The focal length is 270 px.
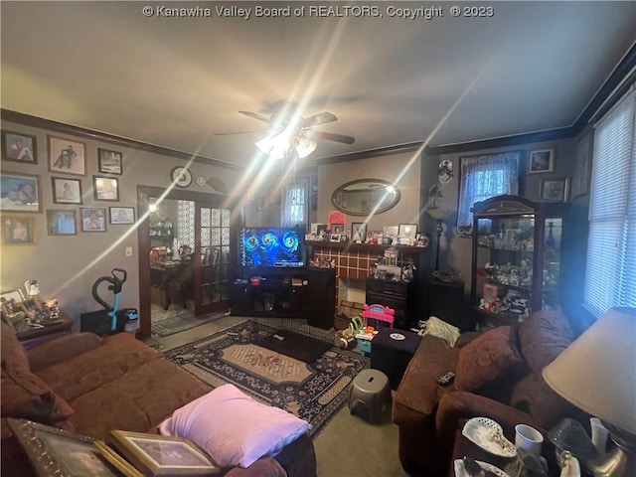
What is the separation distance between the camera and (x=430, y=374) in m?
1.87

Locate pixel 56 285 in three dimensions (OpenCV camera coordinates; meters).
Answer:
(-2.68, 0.48, 2.81)

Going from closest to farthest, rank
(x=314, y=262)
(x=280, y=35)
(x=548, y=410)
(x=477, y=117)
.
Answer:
(x=548, y=410)
(x=280, y=35)
(x=477, y=117)
(x=314, y=262)

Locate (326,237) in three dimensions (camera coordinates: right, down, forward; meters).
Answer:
(0.12, -0.02, 4.05)

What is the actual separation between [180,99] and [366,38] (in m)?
1.54

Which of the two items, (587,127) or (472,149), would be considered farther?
(472,149)

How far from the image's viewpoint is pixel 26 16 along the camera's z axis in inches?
51.9

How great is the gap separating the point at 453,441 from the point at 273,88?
2.43 m

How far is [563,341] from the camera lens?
1496mm

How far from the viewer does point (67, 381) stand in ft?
5.67

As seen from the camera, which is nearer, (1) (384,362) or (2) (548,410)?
(2) (548,410)

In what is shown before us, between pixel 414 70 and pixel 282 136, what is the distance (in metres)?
1.03

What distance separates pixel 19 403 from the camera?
115cm

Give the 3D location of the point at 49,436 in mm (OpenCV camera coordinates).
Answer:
(-910, 671, 930)

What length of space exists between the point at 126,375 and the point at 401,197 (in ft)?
10.6

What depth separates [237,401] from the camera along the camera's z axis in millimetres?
1280

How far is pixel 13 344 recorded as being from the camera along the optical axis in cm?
161

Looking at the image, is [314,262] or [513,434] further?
[314,262]

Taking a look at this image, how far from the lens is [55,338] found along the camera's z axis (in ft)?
7.49

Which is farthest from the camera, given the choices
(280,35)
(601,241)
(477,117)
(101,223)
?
(101,223)

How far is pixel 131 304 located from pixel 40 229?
1.23 meters

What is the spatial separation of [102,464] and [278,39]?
196cm

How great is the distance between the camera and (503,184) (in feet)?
10.2
